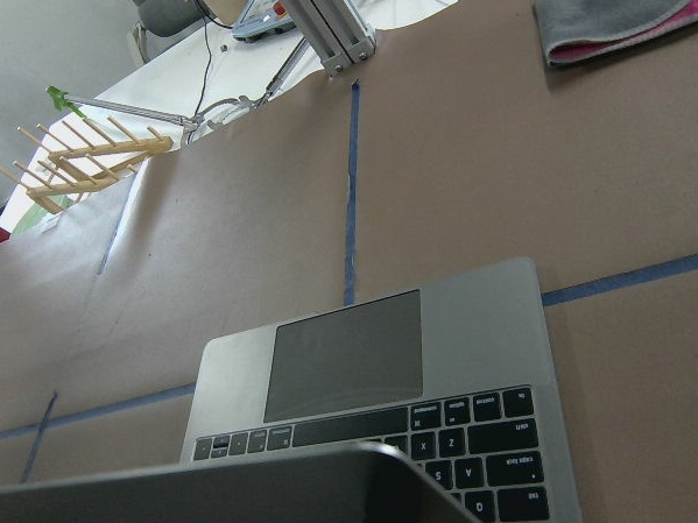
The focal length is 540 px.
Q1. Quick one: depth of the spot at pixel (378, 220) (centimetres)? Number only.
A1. 49

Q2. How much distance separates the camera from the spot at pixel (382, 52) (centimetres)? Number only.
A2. 64

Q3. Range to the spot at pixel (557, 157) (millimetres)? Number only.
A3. 416

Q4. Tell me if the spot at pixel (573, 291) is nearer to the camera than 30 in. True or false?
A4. true

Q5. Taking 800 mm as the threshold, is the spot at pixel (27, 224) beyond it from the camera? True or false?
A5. true

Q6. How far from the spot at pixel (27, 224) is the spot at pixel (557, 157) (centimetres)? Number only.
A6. 118

